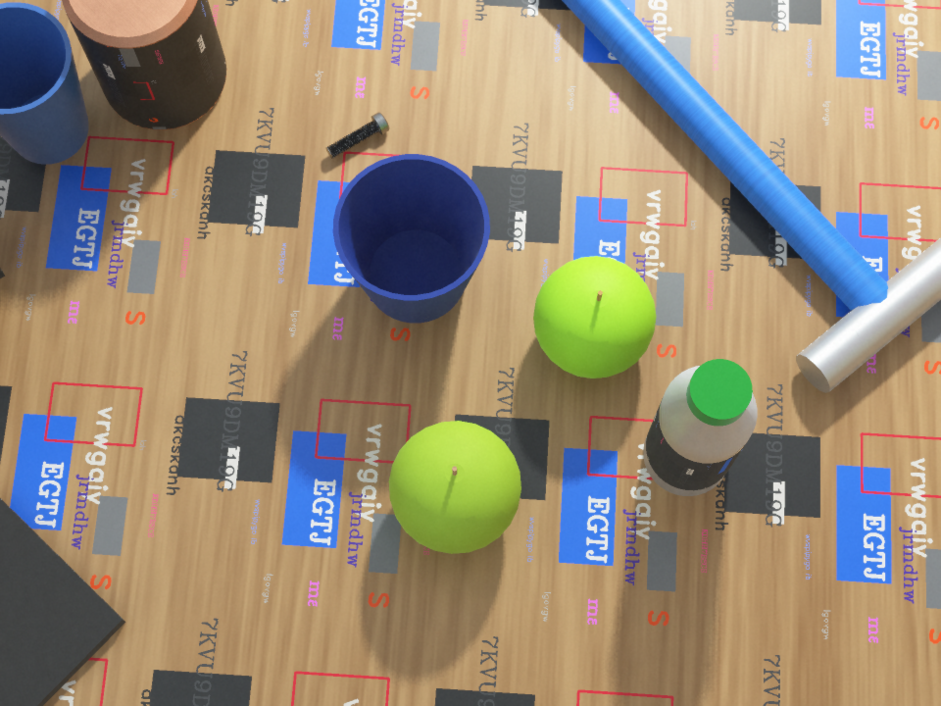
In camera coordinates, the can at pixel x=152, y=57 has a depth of 88.1 centimetres.
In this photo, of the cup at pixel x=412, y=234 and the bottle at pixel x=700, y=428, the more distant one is the cup.
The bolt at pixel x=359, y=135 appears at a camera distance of 95.9 centimetres.
